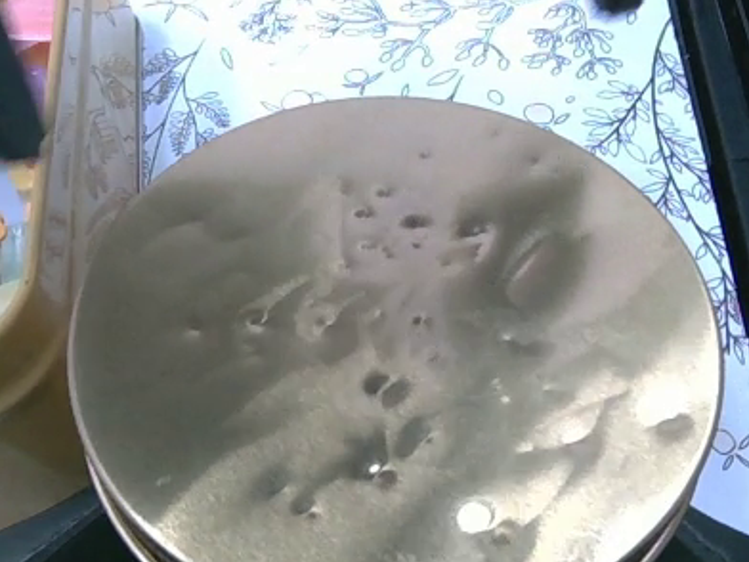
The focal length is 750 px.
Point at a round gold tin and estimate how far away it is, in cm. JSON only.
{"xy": [396, 360], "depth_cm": 8.9}
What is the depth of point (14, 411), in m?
0.11
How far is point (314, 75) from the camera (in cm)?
22.2
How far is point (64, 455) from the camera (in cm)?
13.1
